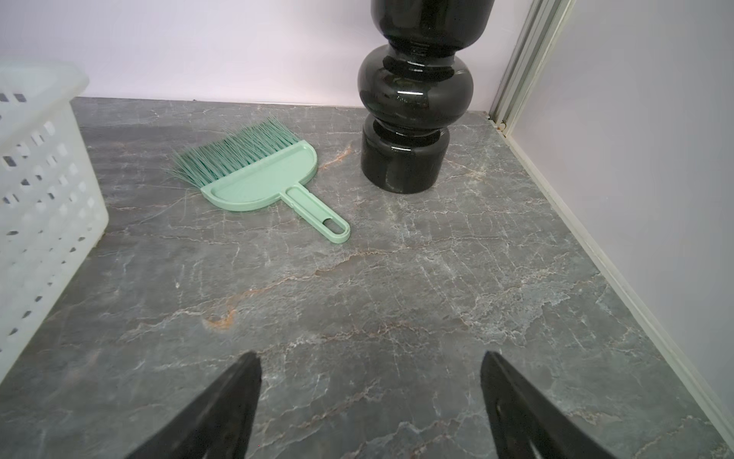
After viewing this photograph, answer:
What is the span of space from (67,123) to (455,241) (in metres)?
0.283

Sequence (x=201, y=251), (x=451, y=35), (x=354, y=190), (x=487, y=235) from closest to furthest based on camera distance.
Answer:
(x=451, y=35), (x=201, y=251), (x=487, y=235), (x=354, y=190)

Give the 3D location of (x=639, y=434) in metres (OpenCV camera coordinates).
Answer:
(0.156, 0.115, 0.149)

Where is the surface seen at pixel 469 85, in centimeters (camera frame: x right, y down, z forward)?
(8.5, -10.8, 21.8)

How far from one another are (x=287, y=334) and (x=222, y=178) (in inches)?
6.50

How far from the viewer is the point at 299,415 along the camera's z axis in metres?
0.143

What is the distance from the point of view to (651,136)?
22.9cm

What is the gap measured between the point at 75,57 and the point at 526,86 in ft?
2.034

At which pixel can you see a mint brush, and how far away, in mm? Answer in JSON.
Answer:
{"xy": [259, 182], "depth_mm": 258}

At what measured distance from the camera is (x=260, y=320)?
17.6 cm

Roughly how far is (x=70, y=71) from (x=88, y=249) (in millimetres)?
112

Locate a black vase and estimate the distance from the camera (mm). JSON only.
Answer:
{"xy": [413, 100], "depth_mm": 206}

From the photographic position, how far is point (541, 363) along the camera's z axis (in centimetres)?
17.1

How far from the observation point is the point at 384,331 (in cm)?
17.7

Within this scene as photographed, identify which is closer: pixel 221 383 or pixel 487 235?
pixel 221 383

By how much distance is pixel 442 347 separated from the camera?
173 mm

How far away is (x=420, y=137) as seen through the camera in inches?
9.40

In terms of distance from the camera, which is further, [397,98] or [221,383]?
[397,98]

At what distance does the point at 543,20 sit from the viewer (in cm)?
33.8
